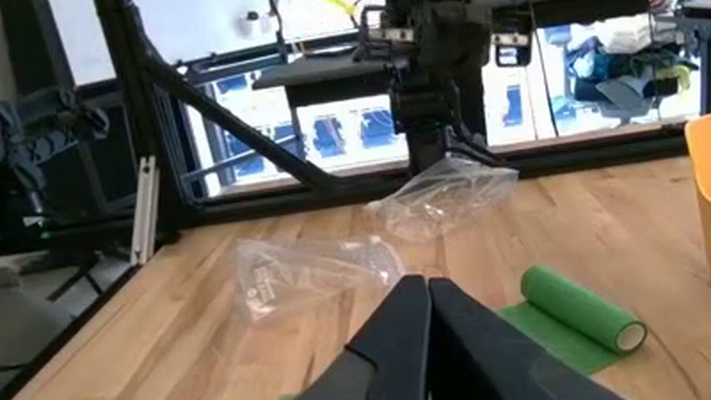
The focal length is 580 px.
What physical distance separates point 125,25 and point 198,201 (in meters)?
0.25

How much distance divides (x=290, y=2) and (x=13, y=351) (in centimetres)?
331.7

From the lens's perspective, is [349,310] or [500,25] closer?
[349,310]

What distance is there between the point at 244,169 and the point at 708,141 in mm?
622

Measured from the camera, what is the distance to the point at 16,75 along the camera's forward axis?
116.71 inches

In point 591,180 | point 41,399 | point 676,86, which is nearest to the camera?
point 41,399

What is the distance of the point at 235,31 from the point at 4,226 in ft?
8.94

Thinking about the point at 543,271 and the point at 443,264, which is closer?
the point at 543,271

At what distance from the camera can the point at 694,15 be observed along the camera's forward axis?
2.19 metres

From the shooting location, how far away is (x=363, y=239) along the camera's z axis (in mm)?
644

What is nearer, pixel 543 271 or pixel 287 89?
pixel 543 271

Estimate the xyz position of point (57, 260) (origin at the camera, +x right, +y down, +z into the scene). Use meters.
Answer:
(-0.437, 0.089, 0.858)

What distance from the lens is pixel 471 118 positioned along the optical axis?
2.590 ft

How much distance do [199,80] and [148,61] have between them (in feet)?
8.60

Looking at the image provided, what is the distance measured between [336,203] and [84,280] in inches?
12.95

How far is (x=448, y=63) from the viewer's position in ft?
1.84

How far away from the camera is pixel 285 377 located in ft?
1.41

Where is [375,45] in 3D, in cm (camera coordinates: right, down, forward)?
(2.1, -15.3, 57.2)

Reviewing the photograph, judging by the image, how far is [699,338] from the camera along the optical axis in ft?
1.24

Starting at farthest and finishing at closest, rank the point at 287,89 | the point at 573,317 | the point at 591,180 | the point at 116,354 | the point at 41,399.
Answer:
1. the point at 287,89
2. the point at 591,180
3. the point at 116,354
4. the point at 41,399
5. the point at 573,317

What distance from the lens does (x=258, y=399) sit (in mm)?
409

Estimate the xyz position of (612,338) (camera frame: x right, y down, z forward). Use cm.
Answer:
(17.2, 9.3, 37.8)

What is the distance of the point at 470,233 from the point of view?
612 mm
